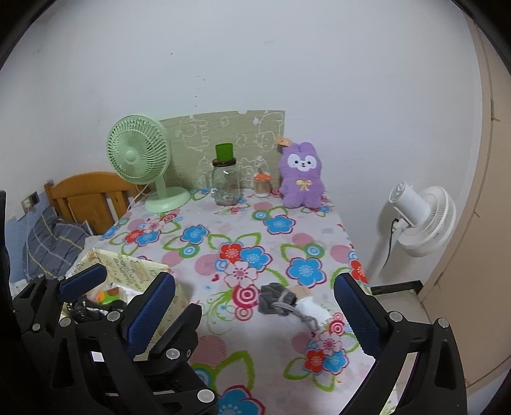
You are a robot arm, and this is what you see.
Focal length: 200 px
1. If a sheet slid horizontally across the camera's lens and covered the green desk fan before the purple plush rabbit, which side did it come in from, right or left?
left
2. If the green desk fan is handed over to where the purple plush rabbit sits, which way does it travel in the image, left or right?
right
